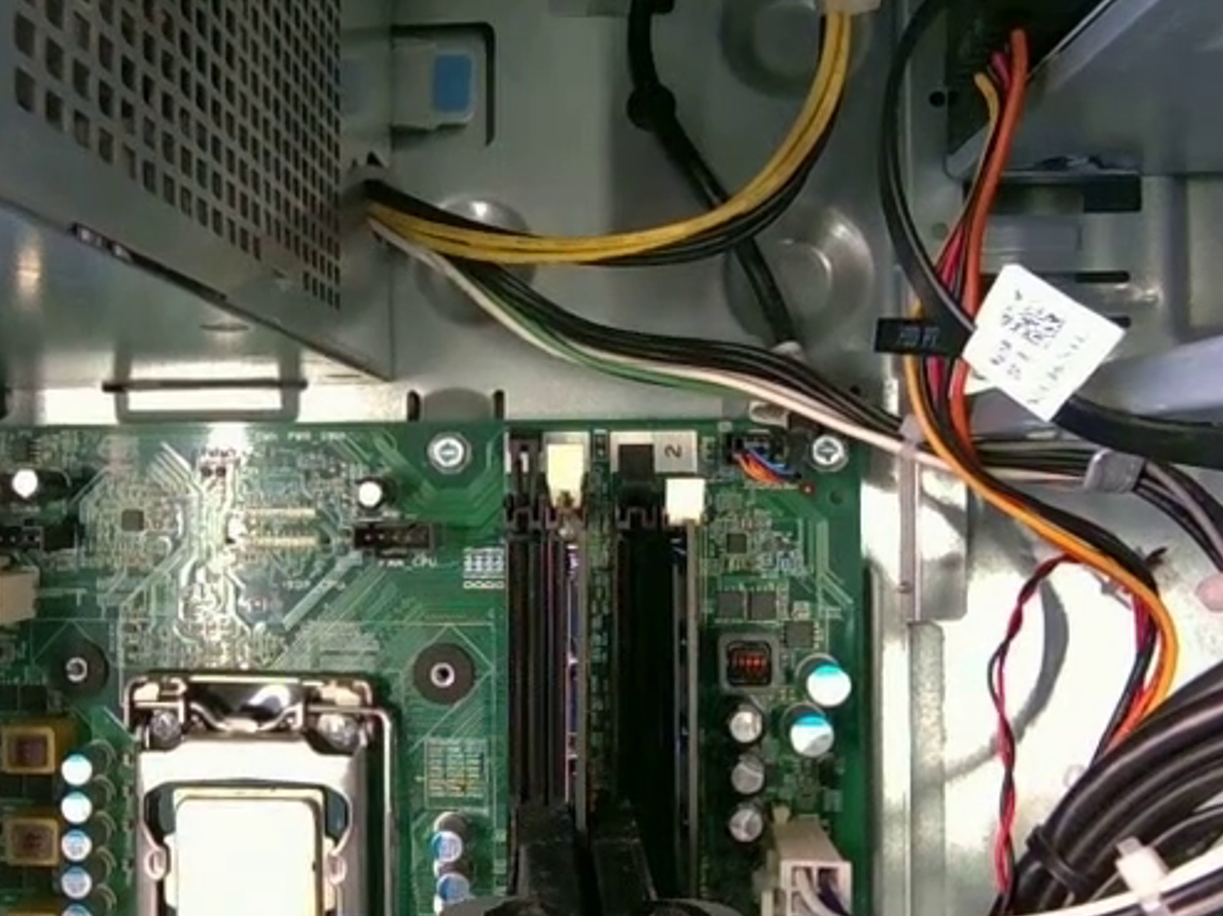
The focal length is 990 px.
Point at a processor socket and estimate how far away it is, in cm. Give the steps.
Position in the image: (261, 770)
Opposite edges: (140, 838), (390, 827)
Apparent span = √((390 − 140)² + (838 − 827)²) = 250 px
True span ≈ 4.9 cm
Distance = focal length × true span / apparent span = 990 × 4.9 / 250 = 19.4 cm
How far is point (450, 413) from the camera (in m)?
0.202
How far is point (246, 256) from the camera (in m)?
0.122
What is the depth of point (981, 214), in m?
0.150
